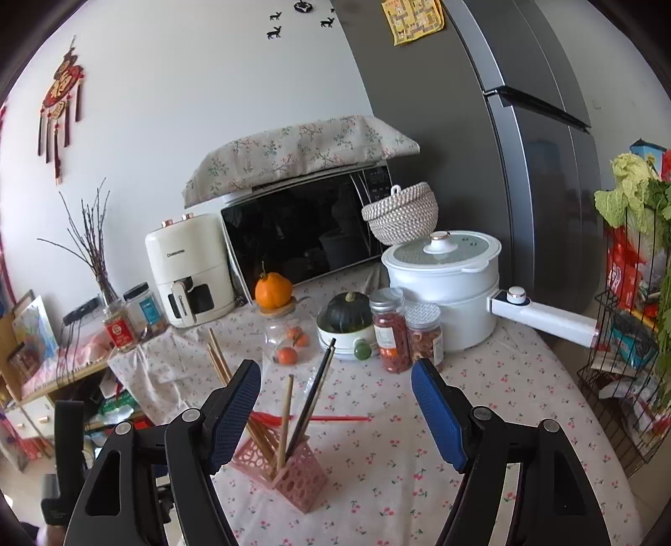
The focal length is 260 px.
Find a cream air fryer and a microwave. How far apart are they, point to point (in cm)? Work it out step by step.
Cream air fryer: pixel (187, 251), depth ≈ 58.8 cm
Microwave: pixel (301, 228), depth ≈ 61.8 cm
Gap across the image ≈ 30.8 cm
Depth gap = 61.8 - 58.8 = 3.0 cm
Straight-line distance = √(gap across the image² + depth gap²) = √(30.8² + 3.0²) = 30.9 cm
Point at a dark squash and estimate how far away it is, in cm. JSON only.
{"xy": [348, 313], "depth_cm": 50.7}
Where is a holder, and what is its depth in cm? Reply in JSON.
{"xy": [299, 482], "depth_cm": 24.1}
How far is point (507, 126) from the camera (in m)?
0.391
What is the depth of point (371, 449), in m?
0.318
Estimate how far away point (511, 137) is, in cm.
39.9
